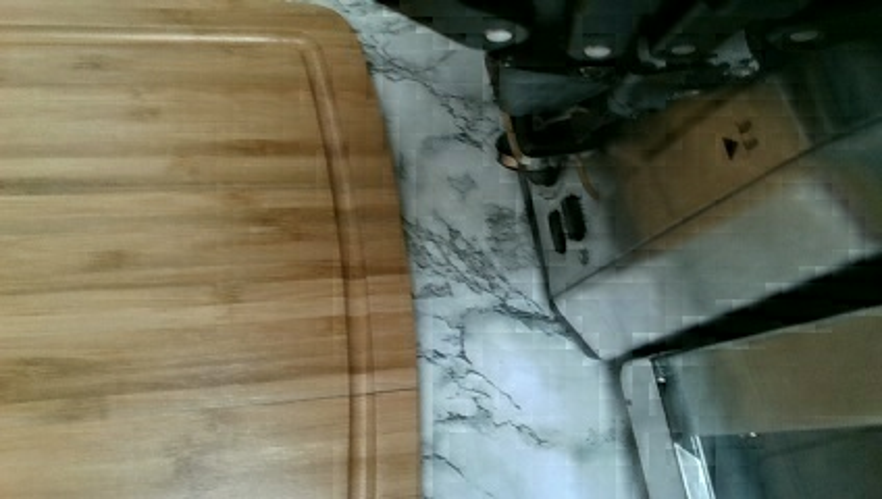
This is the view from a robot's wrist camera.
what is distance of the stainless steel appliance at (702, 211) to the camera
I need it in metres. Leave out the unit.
0.162
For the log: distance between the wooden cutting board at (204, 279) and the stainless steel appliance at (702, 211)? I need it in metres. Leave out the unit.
0.172
